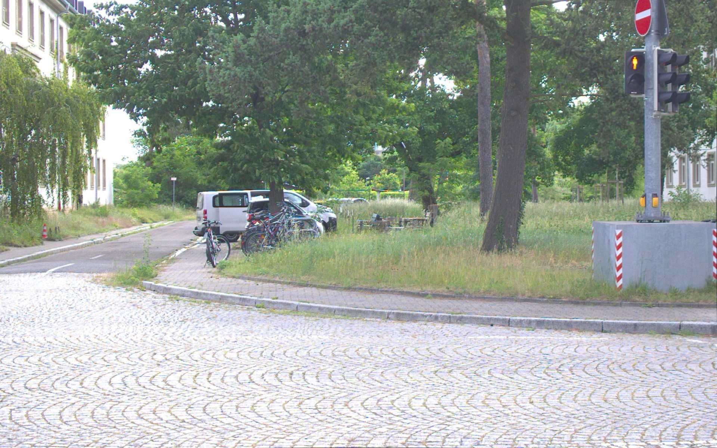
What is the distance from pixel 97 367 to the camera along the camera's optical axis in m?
11.2

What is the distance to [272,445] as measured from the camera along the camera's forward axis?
7.96 meters

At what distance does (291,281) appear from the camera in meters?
21.5

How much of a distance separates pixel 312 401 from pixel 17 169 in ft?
131

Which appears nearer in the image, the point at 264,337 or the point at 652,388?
the point at 652,388

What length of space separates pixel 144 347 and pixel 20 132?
3855 centimetres

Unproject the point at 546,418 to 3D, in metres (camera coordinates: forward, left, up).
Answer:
(8.76, -1.30, -1.36)

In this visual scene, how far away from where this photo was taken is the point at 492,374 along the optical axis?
428 inches

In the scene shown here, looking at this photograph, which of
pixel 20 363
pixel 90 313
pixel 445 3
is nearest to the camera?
pixel 20 363

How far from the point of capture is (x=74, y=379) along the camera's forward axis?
10.6 meters

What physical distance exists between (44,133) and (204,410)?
4034cm

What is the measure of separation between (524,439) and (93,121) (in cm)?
4074

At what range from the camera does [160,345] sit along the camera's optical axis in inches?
516

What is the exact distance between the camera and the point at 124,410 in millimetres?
9114

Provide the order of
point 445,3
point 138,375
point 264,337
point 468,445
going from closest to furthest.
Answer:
point 468,445
point 138,375
point 264,337
point 445,3

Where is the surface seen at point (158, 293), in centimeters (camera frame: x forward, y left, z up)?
(2111, 326, -121)

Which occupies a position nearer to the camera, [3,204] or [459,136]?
[3,204]

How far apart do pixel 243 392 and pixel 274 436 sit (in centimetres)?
173

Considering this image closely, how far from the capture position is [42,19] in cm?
6294

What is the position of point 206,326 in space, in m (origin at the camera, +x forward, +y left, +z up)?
(15.69, 1.83, -1.30)

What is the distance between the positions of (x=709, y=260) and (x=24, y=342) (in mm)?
9167

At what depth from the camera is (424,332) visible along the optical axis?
47.6 ft

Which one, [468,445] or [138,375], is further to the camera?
[138,375]
